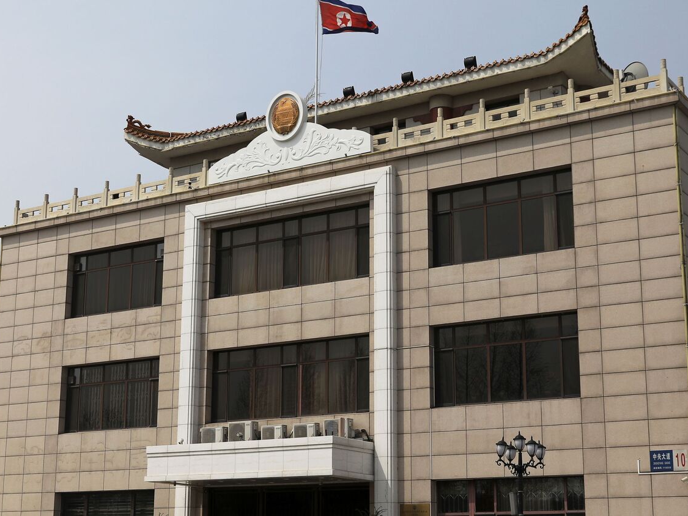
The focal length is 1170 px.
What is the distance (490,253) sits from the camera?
27.9 meters

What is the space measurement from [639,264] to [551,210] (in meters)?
2.60

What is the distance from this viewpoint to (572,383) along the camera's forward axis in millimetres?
26210

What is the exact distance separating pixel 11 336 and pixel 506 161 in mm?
16171

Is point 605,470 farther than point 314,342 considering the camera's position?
No

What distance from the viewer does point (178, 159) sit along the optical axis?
38138mm

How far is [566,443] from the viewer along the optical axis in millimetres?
25768

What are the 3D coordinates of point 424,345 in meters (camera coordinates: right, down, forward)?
(1.91, 2.10, 28.07)

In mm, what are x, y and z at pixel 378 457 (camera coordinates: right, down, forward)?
(812, 4741, 27860)

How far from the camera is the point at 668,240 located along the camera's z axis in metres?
25.5

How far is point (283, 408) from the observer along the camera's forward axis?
30.0m

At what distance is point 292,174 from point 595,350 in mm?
9568

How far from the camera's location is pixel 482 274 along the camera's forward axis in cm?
2768

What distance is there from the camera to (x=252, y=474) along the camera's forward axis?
27.8 m

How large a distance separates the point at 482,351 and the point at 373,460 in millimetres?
3664

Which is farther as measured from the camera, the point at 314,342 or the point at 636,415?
the point at 314,342

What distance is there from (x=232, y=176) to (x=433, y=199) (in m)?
6.18

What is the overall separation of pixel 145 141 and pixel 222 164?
5988 millimetres

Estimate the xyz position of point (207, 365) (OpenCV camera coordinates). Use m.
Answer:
(-3.66, 2.87, 31.30)

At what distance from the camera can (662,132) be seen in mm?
26053
